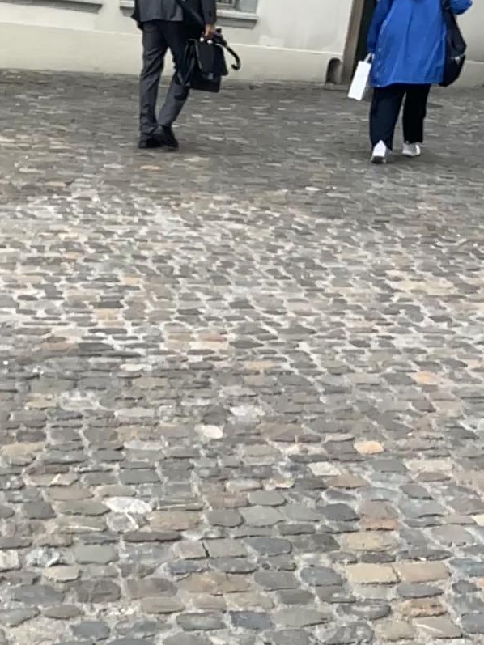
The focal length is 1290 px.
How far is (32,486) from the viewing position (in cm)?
319

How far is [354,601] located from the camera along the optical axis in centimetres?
279

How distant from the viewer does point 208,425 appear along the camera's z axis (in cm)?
372

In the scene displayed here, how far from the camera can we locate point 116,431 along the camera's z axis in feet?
11.8

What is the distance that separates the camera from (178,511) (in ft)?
10.3

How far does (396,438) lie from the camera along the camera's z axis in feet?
12.4
